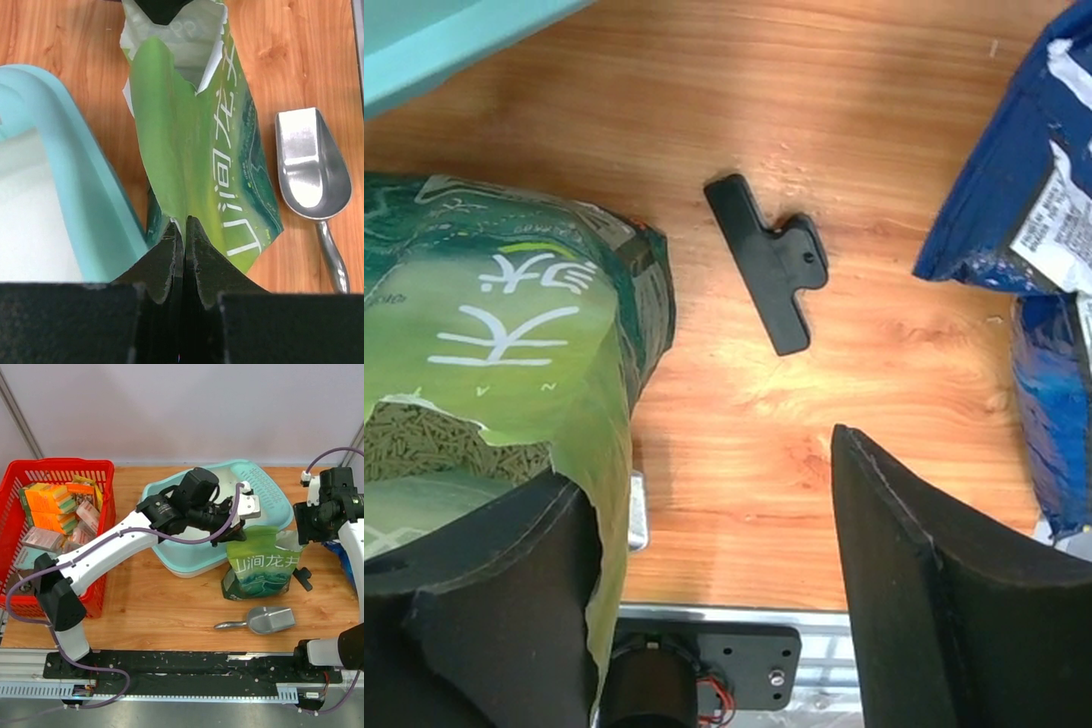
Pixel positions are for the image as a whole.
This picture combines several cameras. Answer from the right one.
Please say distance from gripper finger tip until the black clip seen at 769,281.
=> 0.20 metres
